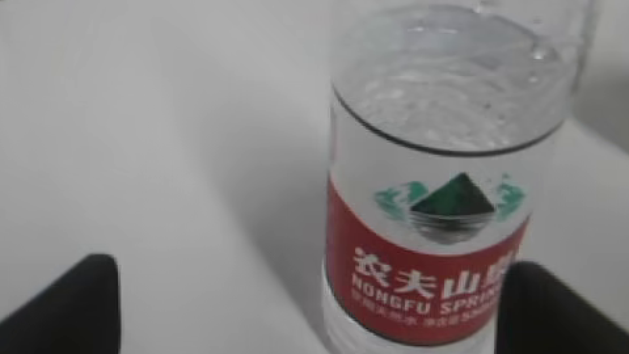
horizontal and vertical end effector correction for the bottle located at <454, 114> - 3 centimetres to the right and 2 centimetres up.
